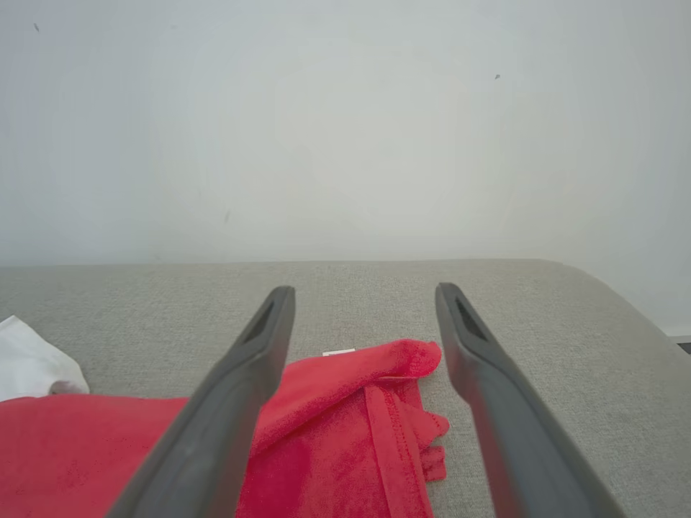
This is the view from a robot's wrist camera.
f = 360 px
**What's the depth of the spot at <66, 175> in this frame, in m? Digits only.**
0.511

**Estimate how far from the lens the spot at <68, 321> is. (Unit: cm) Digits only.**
30.3

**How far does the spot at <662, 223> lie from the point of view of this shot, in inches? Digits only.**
21.3

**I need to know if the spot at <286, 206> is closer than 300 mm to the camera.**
Nope.

